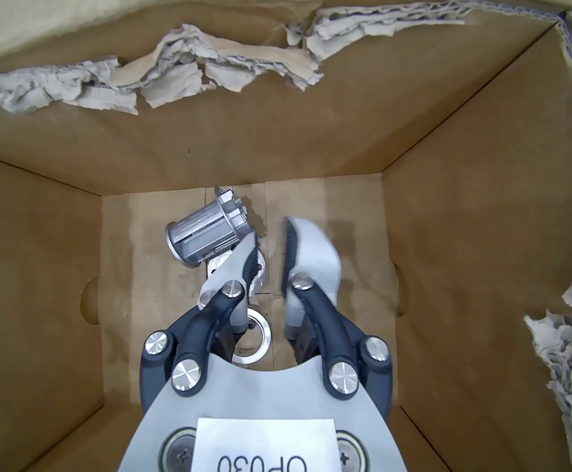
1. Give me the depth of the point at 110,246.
The depth is 0.841 m.
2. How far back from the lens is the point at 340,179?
About 0.848 m from the camera.
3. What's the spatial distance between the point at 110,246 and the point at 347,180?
Estimated: 0.981 m.
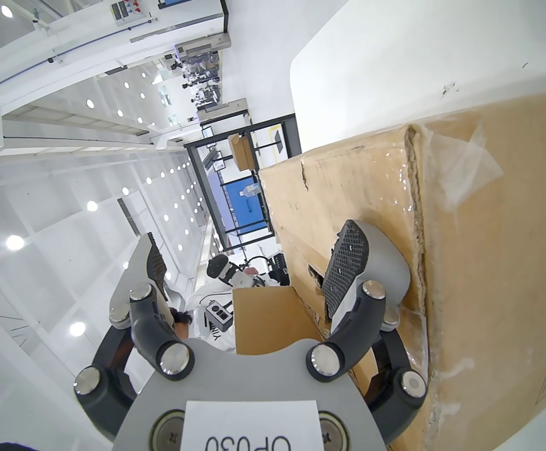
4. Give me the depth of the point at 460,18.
The depth is 0.134 m.
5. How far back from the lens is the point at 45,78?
About 3.271 m from the camera.
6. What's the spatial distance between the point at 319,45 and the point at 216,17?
Estimated: 4.556 m.
